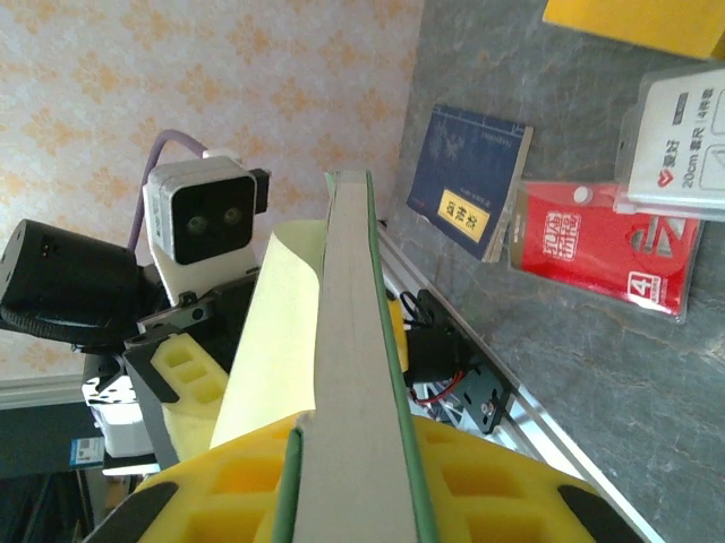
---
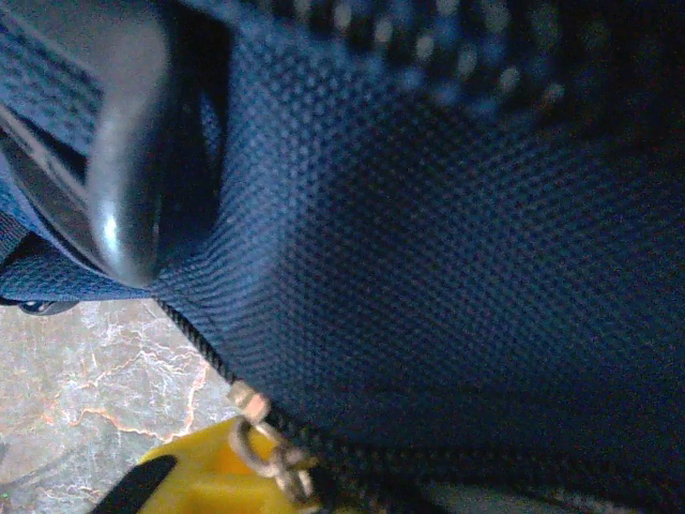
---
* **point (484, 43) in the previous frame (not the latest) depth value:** 17.9 inches
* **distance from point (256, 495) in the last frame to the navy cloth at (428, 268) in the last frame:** 1.6 inches
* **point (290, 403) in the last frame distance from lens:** 2.3 inches
